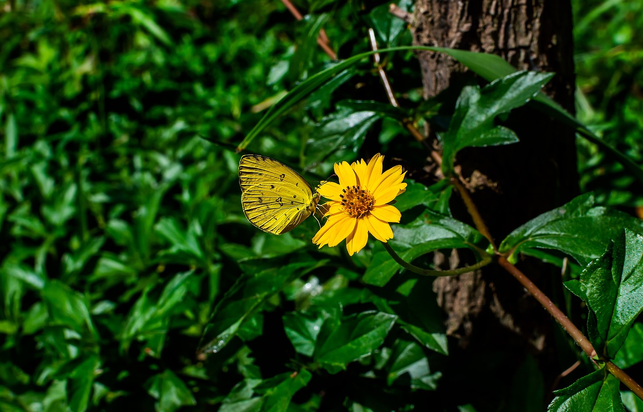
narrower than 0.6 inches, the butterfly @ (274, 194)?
nope
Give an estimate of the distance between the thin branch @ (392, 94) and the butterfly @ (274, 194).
~2.9 inches
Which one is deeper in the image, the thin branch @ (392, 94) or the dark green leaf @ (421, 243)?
the thin branch
